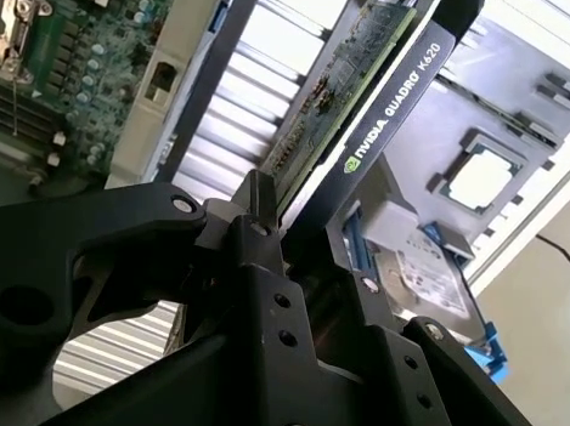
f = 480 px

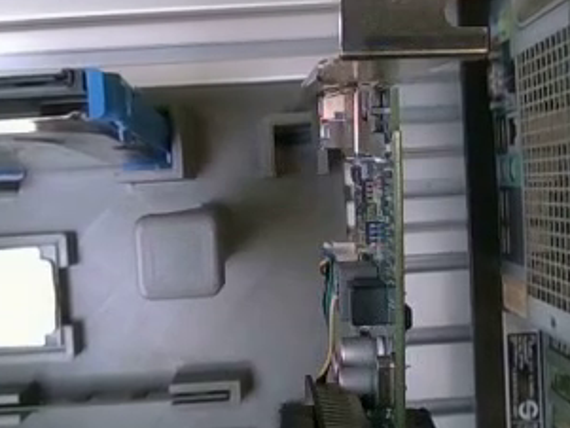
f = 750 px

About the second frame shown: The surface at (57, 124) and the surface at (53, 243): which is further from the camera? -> The surface at (53, 243) is farther.
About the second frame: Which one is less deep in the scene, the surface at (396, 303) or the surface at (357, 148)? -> The surface at (396, 303) sits closer.
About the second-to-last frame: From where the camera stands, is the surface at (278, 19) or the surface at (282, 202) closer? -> The surface at (282, 202), it seems.
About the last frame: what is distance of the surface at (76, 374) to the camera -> 39.8 centimetres.
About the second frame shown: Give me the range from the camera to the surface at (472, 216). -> The camera is 38.1 centimetres from the surface at (472, 216).
